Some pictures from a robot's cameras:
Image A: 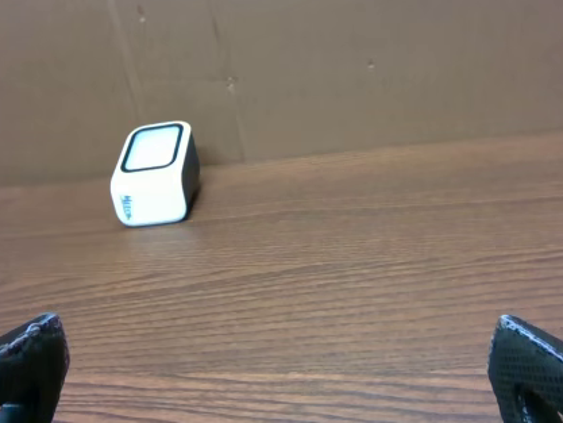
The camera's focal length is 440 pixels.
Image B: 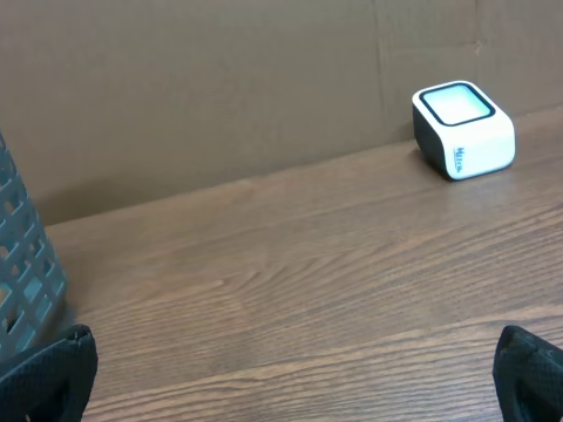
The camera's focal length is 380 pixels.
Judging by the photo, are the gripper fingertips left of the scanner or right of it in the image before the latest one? Right.
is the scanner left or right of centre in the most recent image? Right.
